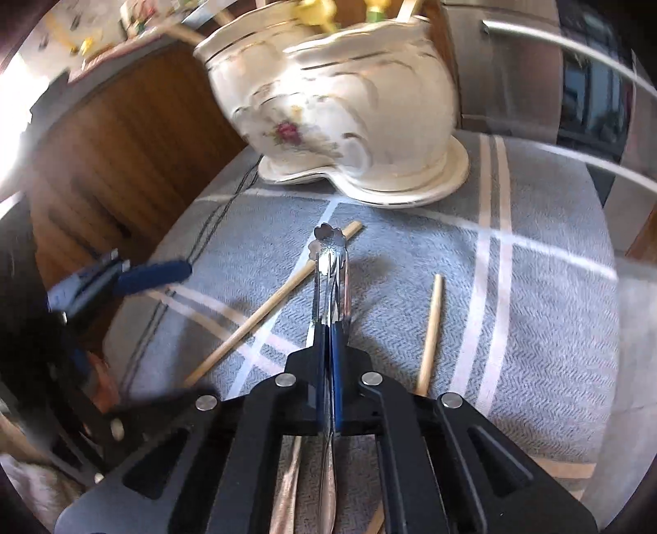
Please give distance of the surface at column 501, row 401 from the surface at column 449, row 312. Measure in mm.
roughly 53 mm
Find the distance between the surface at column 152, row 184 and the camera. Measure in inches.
Maybe 13.9 in.
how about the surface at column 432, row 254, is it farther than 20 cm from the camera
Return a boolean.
False
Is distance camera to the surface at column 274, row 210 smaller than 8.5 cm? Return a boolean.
False
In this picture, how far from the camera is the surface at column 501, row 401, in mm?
It's roughly 82 mm from the lens.
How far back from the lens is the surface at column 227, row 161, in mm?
Approximately 498 mm.
